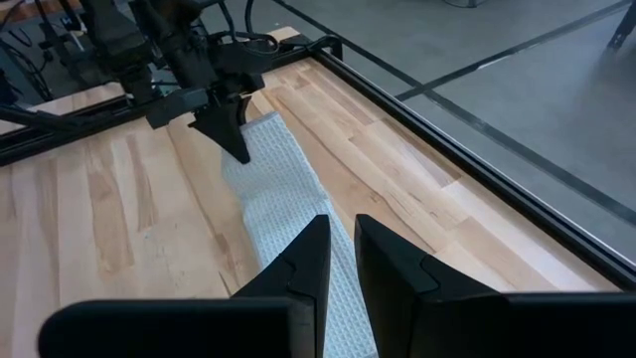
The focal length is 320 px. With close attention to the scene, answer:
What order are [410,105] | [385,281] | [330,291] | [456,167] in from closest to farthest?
[385,281]
[330,291]
[456,167]
[410,105]

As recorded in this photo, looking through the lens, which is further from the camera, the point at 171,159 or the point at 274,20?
the point at 274,20

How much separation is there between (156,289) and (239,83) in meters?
0.262

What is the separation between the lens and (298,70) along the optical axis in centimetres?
70.6

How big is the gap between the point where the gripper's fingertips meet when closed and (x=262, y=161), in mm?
299

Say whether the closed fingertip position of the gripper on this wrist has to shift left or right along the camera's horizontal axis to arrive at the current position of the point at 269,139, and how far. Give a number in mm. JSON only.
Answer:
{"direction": "left", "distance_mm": 66}

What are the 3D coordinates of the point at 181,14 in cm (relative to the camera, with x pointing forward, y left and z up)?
(31.8, 13.3, 16.1)

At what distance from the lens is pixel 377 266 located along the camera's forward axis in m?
0.080

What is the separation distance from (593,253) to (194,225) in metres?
0.478

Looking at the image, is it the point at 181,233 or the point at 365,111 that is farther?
the point at 365,111

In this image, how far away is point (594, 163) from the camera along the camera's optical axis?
63.06 inches

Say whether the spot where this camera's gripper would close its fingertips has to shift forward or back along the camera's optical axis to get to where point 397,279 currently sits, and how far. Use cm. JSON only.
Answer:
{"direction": "back", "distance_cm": 4.1}

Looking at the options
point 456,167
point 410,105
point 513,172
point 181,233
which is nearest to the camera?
point 181,233

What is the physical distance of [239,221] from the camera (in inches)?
17.20

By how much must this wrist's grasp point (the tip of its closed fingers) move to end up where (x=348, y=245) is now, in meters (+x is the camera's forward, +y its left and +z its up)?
(0.288, -0.028, -0.064)

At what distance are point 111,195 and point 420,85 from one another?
209.8 cm

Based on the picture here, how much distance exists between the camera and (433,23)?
2.856 m

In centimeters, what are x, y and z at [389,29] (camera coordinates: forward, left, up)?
(283.0, -63.6, 129.8)

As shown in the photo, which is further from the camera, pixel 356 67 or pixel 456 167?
pixel 356 67

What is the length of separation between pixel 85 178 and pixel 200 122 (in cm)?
28.6

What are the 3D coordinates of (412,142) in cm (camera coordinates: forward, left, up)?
(51.9, -15.4, 5.6)

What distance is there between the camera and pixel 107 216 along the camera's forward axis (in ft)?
1.507

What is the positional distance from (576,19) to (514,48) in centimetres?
79.0

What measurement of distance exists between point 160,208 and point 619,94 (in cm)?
261.5

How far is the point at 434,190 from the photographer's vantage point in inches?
17.70

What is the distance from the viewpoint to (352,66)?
7.982 feet

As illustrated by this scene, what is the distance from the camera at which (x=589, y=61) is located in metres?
2.243
